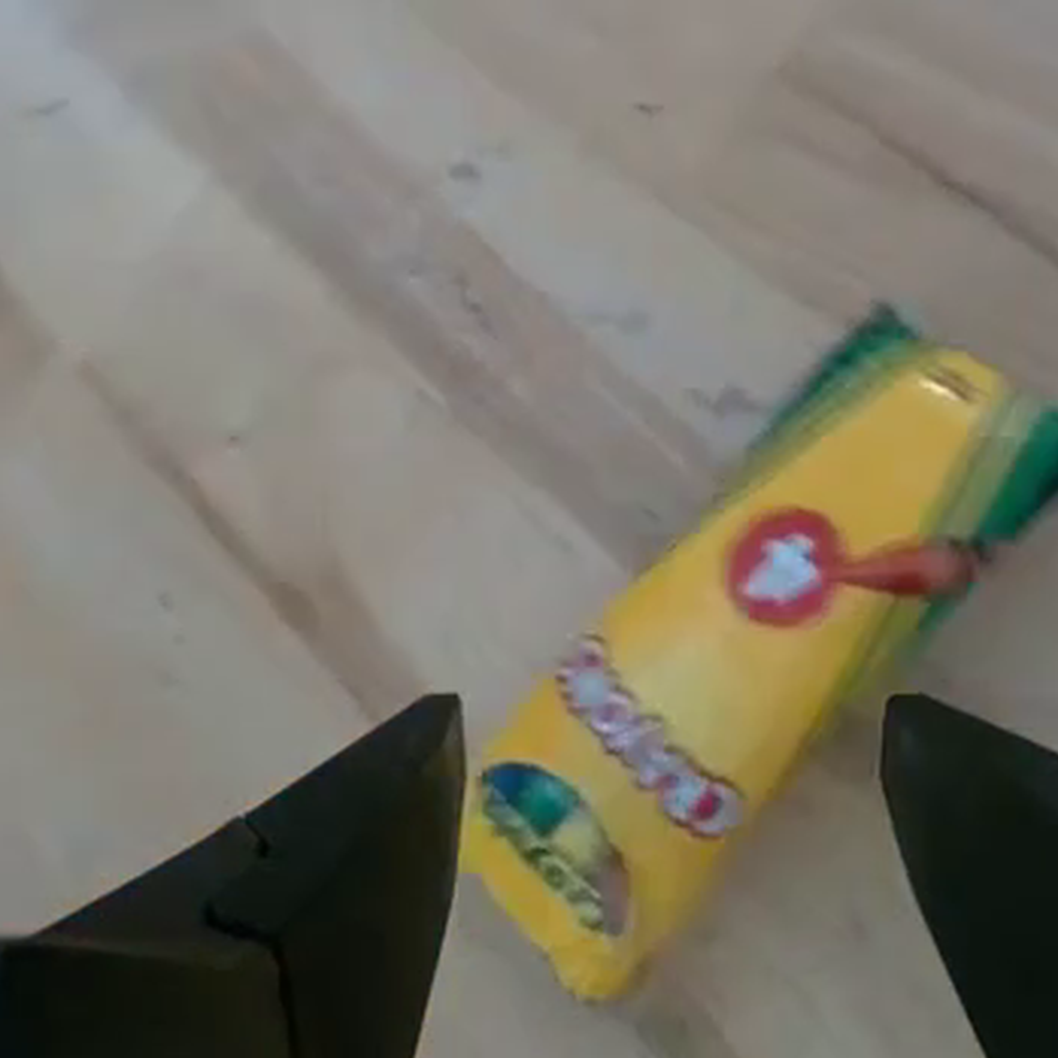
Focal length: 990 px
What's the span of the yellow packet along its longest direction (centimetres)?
It's 8.9 cm long.
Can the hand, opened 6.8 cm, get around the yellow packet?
yes
